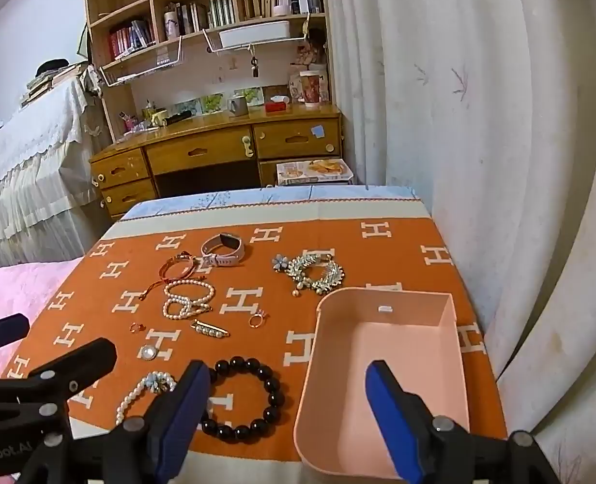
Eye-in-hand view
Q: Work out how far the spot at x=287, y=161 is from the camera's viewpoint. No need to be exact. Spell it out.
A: One hundred eighteen centimetres.
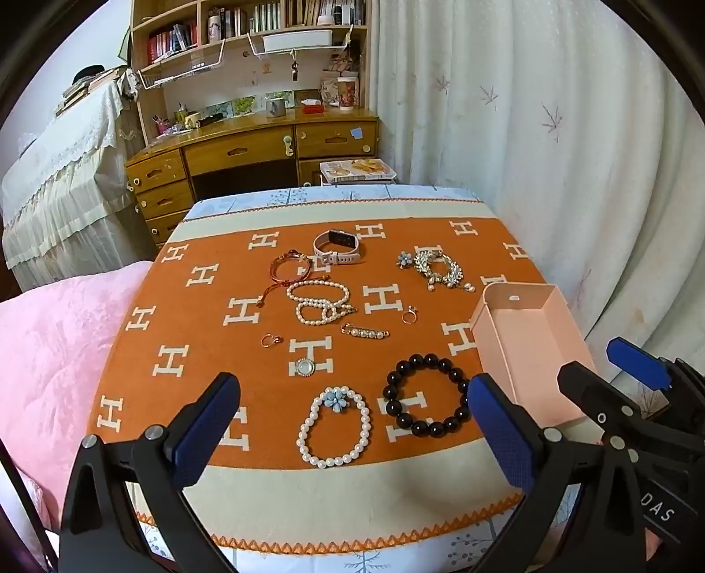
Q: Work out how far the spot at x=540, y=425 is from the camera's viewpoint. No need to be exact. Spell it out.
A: Twenty-one centimetres.
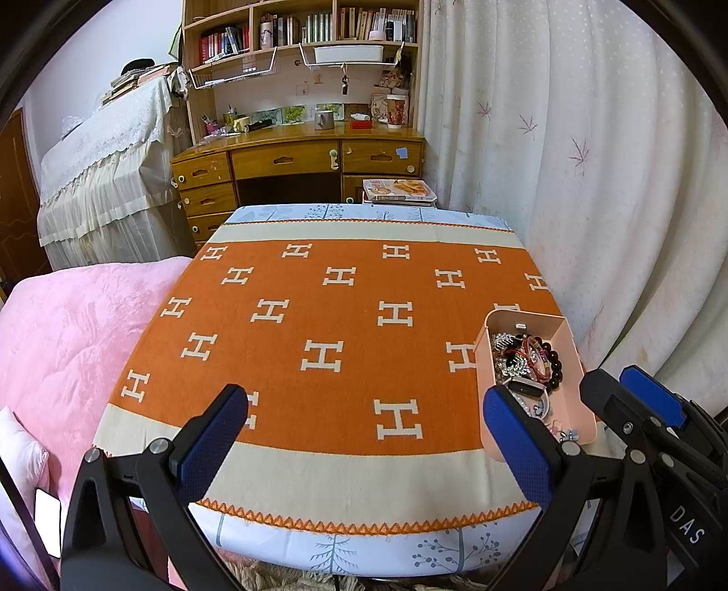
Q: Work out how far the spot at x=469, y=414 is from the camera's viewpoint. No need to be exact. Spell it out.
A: Twenty-seven centimetres.
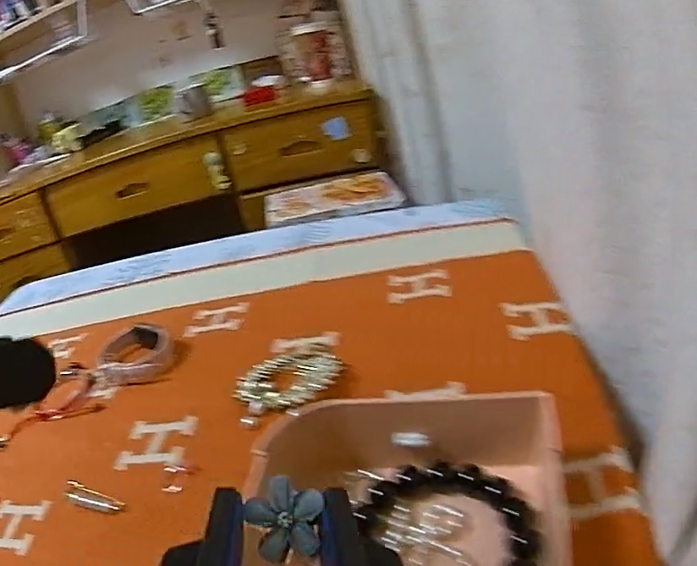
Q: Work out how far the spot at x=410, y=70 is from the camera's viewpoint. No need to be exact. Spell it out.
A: Seventy-five centimetres.
